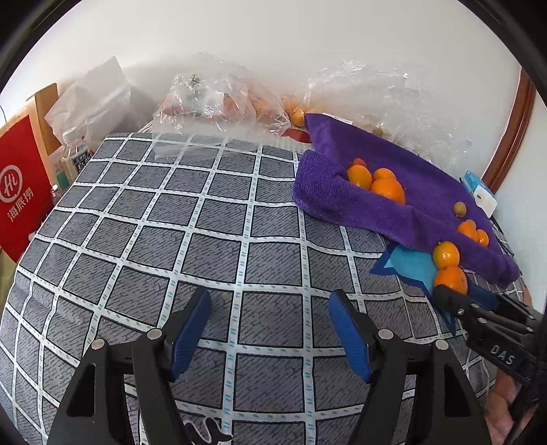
| proximity winner the surface at x=95, y=191 vs the surface at x=345, y=122 | The surface at x=95, y=191 |
| Distance (the surface at x=174, y=385, the surface at x=95, y=191) | 19.0 centimeters |
| real distance the surface at x=345, y=122 to the surface at x=355, y=251 | 27.6 centimeters |
